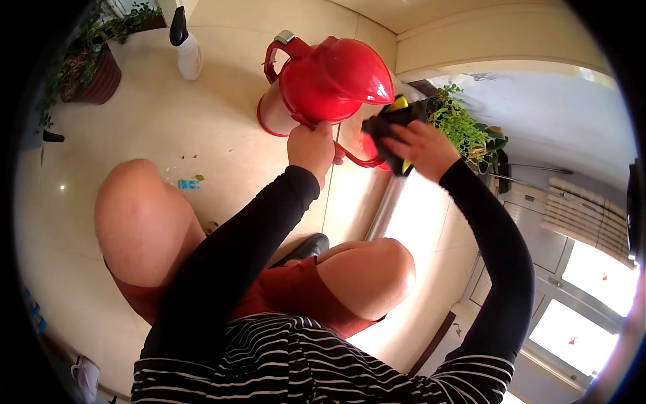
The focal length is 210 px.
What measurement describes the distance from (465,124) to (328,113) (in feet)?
1.713

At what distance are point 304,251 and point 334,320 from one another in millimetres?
342

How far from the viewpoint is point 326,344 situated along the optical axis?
0.236m

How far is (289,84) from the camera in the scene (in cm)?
27.6

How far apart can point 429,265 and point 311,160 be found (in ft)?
3.530

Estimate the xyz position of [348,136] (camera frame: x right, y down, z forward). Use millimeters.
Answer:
(70, -248, 665)

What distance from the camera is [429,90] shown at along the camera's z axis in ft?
2.333

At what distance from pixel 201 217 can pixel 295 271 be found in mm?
346

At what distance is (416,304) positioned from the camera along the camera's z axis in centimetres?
115.6

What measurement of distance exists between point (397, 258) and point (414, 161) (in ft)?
0.567

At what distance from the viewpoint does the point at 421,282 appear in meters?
1.104

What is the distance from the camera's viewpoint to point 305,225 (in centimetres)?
69.7

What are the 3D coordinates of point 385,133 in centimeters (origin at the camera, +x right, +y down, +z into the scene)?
(10.7, -14.3, 35.6)

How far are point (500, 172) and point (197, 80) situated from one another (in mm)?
1868

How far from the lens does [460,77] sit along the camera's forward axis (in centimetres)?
51.0

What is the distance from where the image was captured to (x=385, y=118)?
35.8 cm

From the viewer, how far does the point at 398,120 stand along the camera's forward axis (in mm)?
346

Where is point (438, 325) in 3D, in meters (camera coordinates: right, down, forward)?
(1.019, 1.057, 1.484)
